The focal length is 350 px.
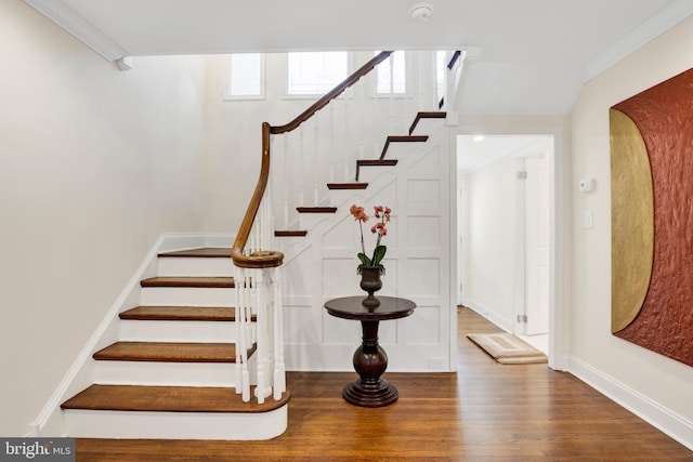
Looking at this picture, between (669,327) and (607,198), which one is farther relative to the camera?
(607,198)

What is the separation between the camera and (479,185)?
5344 mm

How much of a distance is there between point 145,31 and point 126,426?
2381mm

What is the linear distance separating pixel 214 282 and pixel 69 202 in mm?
1040

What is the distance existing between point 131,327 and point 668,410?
11.3 ft

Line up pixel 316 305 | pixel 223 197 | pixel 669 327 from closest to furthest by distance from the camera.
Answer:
1. pixel 669 327
2. pixel 316 305
3. pixel 223 197

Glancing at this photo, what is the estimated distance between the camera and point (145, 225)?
112 inches

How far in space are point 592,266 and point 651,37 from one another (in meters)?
1.56

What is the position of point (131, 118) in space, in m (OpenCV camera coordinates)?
(-1.63, -0.86, 2.66)

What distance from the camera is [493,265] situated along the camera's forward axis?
15.8 feet

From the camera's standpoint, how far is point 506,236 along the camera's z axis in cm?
443

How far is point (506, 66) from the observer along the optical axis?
2686 mm

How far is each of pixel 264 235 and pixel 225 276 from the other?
620 millimetres

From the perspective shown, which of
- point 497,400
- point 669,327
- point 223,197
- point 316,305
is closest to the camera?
point 669,327

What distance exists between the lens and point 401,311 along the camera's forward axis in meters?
2.37

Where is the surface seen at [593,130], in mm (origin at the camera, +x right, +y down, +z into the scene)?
(1897, -772, 2680)

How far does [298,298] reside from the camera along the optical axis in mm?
3012

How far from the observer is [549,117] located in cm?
300

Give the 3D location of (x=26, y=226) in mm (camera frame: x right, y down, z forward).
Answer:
(-1627, -22, 1777)

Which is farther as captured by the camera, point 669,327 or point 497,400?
point 497,400

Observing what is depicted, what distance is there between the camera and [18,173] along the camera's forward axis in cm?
174

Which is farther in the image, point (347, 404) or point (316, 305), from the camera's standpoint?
point (316, 305)

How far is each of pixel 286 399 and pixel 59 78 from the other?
2269 millimetres
